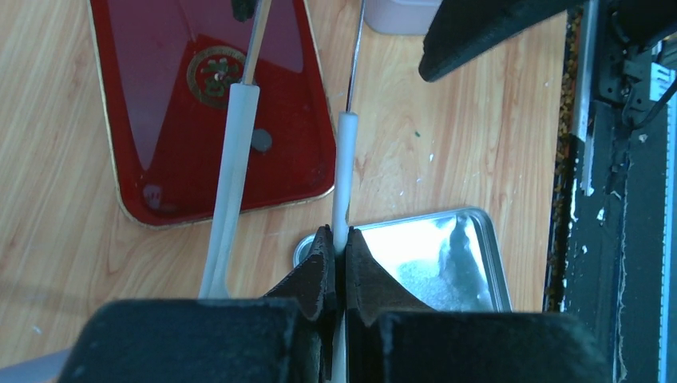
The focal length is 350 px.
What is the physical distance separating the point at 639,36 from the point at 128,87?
1.712 feet

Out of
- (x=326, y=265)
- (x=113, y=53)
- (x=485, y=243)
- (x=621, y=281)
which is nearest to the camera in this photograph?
(x=326, y=265)

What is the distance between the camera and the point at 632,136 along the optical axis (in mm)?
380

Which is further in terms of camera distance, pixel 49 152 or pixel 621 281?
pixel 621 281

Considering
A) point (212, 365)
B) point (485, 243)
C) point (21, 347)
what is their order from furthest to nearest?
1. point (485, 243)
2. point (21, 347)
3. point (212, 365)

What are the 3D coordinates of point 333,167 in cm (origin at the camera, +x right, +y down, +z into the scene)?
(-1.0, -2.3, 29.3)

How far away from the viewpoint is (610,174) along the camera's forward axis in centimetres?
37.0

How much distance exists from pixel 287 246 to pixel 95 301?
144 millimetres

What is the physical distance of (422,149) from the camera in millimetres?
325

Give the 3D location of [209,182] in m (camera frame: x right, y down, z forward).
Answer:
(-0.108, -0.010, 0.276)

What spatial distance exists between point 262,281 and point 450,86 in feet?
0.836

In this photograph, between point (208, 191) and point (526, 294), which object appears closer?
point (208, 191)

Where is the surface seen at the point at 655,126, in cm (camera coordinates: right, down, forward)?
(35.4, -7.8, 38.9)

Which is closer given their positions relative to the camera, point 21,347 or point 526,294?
point 21,347

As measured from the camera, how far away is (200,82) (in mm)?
286

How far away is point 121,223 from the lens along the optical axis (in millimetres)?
261

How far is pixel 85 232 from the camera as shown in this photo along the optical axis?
254 mm

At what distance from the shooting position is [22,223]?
24.6 cm

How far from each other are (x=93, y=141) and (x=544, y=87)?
1.406 ft

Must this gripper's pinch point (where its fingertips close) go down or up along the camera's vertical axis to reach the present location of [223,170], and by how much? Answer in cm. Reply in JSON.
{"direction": "up", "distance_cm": 2.5}

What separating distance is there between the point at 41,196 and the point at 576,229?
47.4 centimetres

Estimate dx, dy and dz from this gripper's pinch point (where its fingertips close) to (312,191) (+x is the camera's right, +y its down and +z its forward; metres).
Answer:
(-0.026, -0.021, 0.141)

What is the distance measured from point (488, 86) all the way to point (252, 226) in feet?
0.888

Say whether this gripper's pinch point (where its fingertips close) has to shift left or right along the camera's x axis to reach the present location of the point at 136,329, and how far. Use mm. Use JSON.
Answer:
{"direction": "left", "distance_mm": 18}

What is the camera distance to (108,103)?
0.865 feet

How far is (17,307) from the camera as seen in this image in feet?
0.783

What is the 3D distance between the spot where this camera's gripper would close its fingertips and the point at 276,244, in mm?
147
